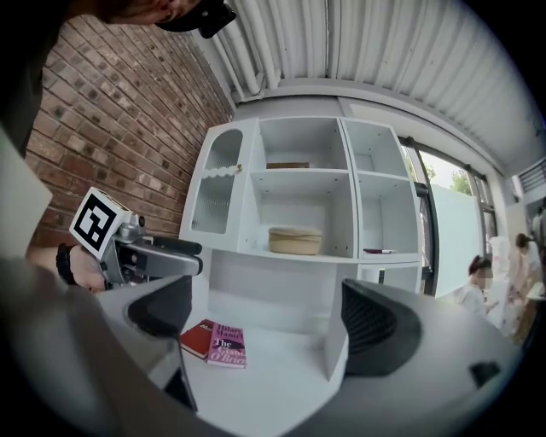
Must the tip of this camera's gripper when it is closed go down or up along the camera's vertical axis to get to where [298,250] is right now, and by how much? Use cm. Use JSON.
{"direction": "down", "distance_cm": 6.3}

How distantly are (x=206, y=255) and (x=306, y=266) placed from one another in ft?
1.860

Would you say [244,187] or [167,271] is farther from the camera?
[244,187]

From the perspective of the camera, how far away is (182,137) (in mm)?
563

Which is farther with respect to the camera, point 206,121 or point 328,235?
point 206,121

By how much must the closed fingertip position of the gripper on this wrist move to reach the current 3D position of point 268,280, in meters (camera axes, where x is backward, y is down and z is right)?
(-0.601, 0.313, -0.001)

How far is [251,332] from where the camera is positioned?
0.550 meters

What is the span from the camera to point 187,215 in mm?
504

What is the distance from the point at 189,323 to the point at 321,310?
71.8cm

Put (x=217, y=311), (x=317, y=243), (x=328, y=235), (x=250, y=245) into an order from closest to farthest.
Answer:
1. (x=317, y=243)
2. (x=250, y=245)
3. (x=328, y=235)
4. (x=217, y=311)

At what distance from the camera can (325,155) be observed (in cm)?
71.2

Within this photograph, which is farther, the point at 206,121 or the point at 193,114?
the point at 206,121

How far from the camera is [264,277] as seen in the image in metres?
0.715

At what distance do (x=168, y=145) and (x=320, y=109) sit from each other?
1.214 m

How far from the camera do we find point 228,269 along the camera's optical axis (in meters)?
0.765

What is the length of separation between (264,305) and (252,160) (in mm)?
785

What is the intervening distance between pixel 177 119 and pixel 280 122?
55.1cm

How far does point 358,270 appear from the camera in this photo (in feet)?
1.133

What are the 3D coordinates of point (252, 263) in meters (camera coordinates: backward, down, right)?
(-0.747, 0.275, -0.106)

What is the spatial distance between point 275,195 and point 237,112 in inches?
42.12

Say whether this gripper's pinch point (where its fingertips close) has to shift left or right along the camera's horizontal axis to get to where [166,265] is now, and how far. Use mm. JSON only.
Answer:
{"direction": "left", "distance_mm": 105}

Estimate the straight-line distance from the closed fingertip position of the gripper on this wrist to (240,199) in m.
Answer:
0.393

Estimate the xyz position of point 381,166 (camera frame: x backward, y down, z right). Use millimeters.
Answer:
(-550, -281, 619)

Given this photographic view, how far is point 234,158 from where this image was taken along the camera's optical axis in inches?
23.92

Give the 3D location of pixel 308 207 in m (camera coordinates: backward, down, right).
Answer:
(-0.672, -0.053, 0.208)

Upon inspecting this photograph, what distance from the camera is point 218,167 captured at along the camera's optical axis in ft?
2.014

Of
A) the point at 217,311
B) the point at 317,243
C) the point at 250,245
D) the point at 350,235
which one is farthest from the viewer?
the point at 217,311
